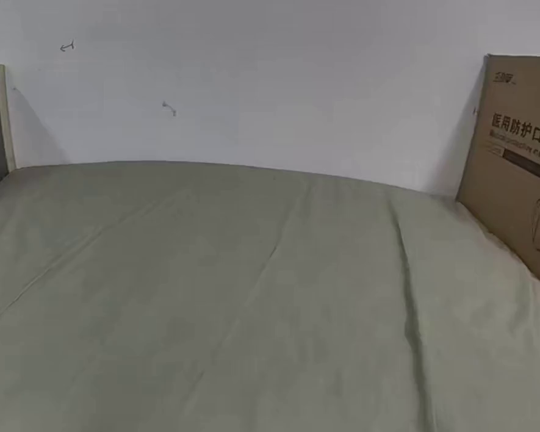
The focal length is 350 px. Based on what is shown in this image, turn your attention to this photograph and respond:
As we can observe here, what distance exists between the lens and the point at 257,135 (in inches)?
39.93

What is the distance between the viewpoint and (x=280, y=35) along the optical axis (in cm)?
91.2

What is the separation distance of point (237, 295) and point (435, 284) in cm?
31.3

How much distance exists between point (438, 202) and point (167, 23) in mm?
921

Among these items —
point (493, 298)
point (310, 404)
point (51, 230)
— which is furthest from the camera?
point (51, 230)

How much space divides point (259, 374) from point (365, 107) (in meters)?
0.88

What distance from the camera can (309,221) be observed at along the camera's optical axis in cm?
66.3

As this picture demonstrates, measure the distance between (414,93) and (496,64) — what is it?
28.7 cm

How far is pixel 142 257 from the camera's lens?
1.541ft

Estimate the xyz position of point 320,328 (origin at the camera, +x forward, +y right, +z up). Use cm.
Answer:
(36.5, 5.8, -12.2)

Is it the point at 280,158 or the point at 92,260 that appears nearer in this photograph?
the point at 92,260

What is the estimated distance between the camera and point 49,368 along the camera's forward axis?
259 mm

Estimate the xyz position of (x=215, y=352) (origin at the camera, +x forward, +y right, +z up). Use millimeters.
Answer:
(312, -53, -131)

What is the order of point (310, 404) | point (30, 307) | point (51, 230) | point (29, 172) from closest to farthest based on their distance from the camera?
1. point (310, 404)
2. point (30, 307)
3. point (51, 230)
4. point (29, 172)

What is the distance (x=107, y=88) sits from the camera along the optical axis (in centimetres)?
95.5

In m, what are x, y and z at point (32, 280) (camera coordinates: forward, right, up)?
(0.392, -0.321, -0.071)

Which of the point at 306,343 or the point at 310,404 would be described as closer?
the point at 310,404

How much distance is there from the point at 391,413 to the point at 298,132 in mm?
855

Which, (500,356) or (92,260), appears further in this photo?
(92,260)

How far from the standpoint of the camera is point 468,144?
1005 millimetres

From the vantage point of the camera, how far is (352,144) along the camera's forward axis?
1018 mm

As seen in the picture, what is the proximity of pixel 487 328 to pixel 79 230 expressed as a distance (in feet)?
2.15

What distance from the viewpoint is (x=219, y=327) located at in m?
0.35
